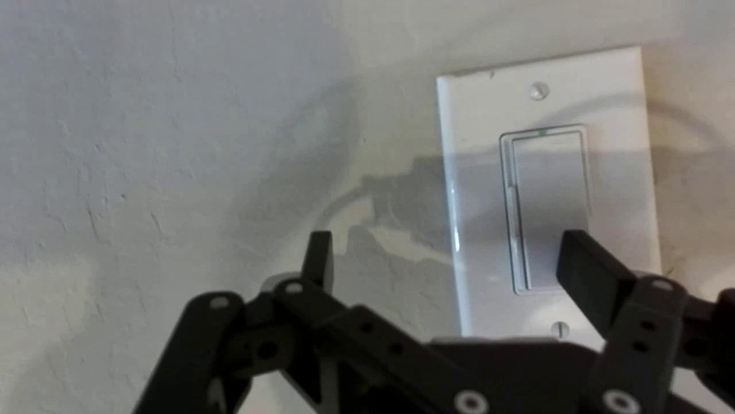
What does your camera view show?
Your black gripper is open in front of a pale textured wall with a white light switch on it, and shadows fall across both.
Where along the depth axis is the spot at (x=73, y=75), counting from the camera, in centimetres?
22.3 cm
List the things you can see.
Light switch, wall plate, screws, wall, shadows, black gripper
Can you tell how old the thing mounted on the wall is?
No, I can't tell its age from a photo.
